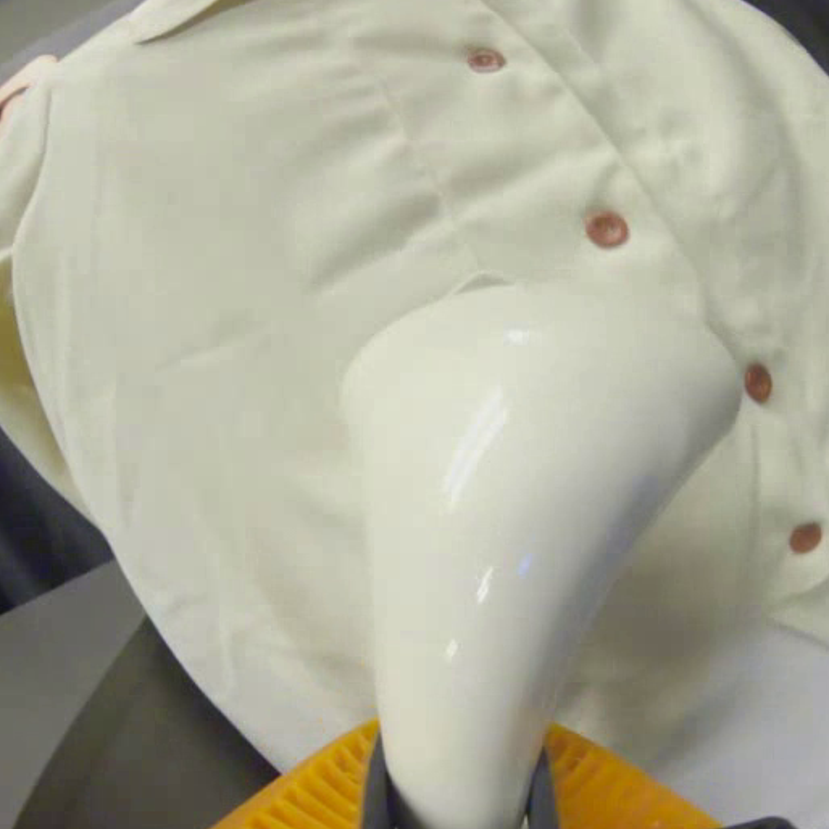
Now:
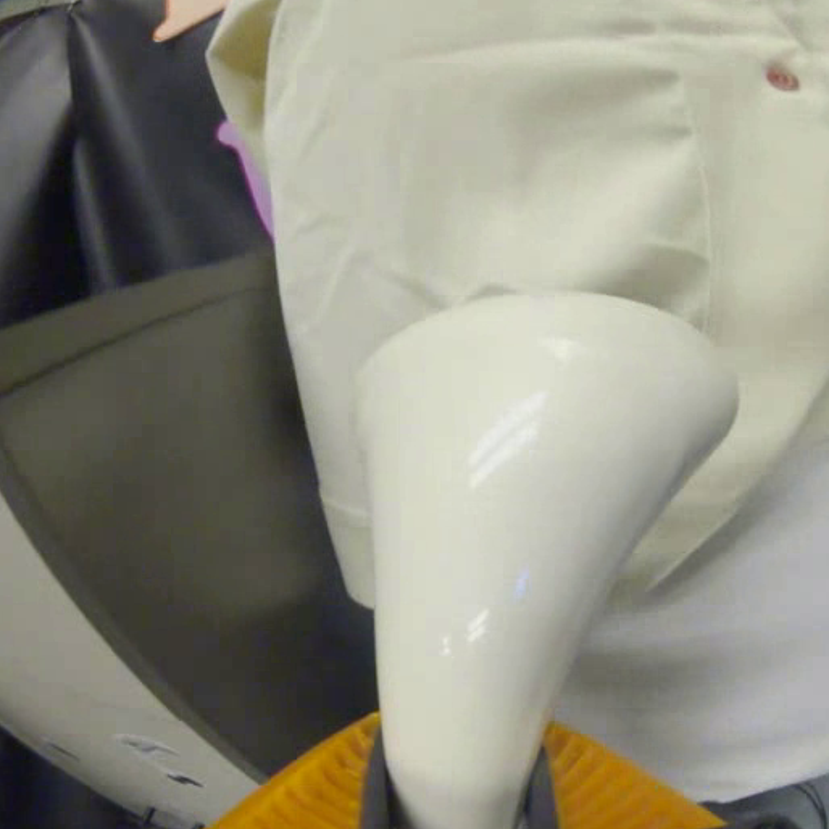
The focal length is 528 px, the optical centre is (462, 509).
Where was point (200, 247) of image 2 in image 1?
hidden
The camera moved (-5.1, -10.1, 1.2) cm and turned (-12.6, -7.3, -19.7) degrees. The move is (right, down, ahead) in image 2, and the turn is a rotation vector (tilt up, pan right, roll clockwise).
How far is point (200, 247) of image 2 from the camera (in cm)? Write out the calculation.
Match in image 1: hidden, so can't triangulate
Depth by eye ≈ 48.0 cm
